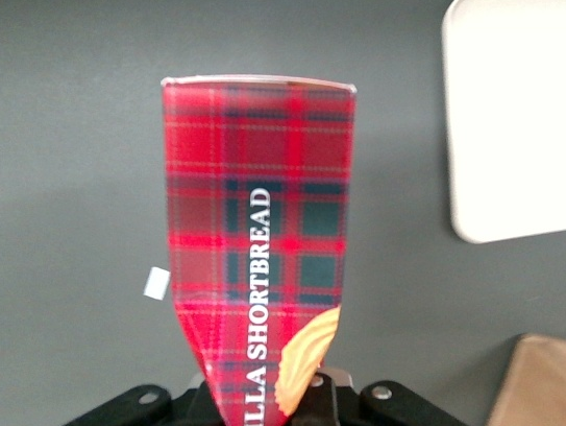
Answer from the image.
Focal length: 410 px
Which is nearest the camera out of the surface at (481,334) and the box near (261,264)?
The box near (261,264), I think.
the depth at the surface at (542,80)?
412 mm or so.
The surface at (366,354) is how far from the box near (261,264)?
448 mm or so.
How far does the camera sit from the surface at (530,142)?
It's roughly 427 mm from the lens.
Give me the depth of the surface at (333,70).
Around 409 mm.
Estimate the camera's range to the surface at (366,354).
Its depth is about 489 mm.
